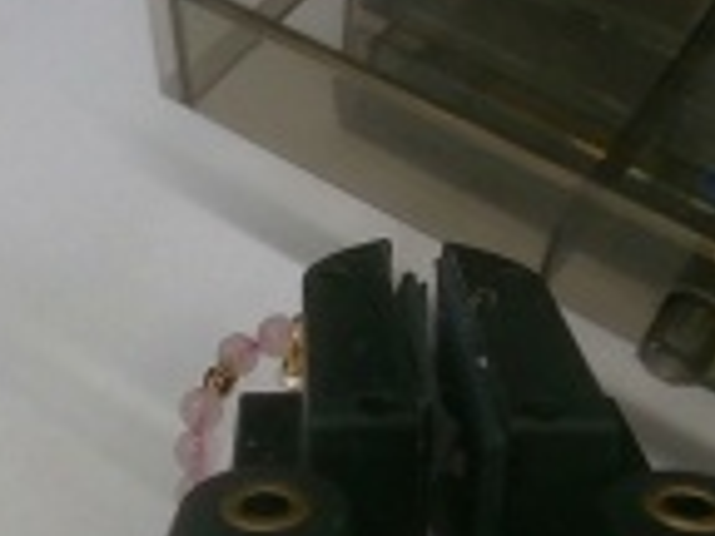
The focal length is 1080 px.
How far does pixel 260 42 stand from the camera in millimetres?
171

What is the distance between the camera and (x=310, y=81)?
0.562 feet

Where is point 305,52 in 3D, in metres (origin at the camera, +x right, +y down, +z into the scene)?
(-0.008, -0.033, 0.167)

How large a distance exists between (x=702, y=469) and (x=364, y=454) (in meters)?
0.175

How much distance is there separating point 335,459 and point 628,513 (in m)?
0.021

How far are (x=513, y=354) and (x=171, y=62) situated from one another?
0.395 feet

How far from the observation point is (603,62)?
221 millimetres

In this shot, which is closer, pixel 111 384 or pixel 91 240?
pixel 111 384

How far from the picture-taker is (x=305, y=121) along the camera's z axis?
181mm

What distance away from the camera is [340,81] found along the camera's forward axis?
0.547 ft

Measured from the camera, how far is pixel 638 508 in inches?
2.84

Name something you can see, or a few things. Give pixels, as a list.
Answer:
- pink bead bracelet [220, 379]

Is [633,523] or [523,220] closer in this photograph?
[633,523]

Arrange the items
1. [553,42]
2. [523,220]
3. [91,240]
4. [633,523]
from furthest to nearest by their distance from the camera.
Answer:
[91,240] > [553,42] > [523,220] > [633,523]

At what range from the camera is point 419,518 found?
82 millimetres

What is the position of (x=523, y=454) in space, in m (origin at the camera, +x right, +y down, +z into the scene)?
(0.012, 0.013, 0.076)

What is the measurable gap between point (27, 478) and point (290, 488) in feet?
0.537

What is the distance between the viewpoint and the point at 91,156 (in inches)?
11.01
